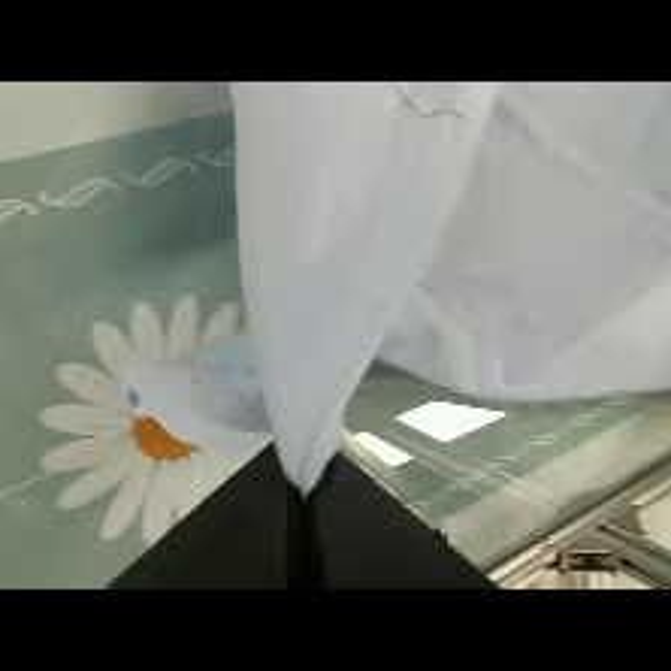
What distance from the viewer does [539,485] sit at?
48.5cm

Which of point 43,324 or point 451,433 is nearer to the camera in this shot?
point 43,324

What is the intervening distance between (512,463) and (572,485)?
0.066m

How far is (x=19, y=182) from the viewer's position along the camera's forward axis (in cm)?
28.2

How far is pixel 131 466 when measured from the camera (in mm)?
331

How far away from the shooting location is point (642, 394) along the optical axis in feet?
1.718

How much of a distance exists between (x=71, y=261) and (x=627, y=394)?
38.7 cm

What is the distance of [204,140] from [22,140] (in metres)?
0.075

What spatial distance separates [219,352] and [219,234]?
2.15 inches

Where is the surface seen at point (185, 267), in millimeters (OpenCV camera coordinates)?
(-67, -31, 325)

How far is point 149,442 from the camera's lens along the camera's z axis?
0.333 m

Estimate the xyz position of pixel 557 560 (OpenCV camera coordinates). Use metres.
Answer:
(0.149, 0.152, 0.490)

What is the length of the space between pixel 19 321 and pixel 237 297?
9.7 centimetres

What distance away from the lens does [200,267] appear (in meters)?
0.329

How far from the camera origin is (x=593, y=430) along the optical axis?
50.4 centimetres

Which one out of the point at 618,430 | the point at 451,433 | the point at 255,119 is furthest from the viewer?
the point at 618,430

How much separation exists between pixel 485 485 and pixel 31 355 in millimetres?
285

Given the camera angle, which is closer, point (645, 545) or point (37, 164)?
point (37, 164)

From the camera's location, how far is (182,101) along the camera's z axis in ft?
1.011

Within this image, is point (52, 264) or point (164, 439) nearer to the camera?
point (52, 264)

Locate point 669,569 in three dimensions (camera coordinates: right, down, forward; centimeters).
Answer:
(20.8, 14.7, 45.8)

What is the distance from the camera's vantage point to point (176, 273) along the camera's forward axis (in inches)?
12.75

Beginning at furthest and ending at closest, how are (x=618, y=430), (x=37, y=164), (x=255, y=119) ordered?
1. (x=618, y=430)
2. (x=255, y=119)
3. (x=37, y=164)
